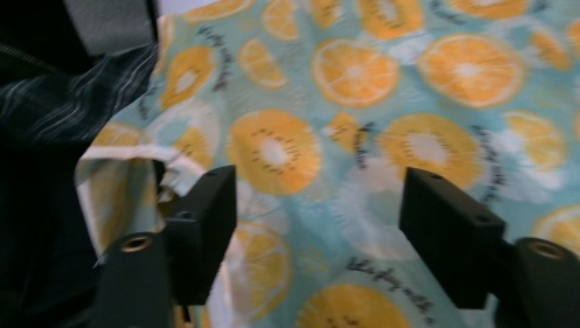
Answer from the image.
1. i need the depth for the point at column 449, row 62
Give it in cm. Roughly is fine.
around 17 cm
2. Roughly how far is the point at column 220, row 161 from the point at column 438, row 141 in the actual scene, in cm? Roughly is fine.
around 11 cm
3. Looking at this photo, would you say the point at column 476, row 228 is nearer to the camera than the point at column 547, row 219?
yep
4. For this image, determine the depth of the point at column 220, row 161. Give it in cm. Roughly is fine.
around 14 cm
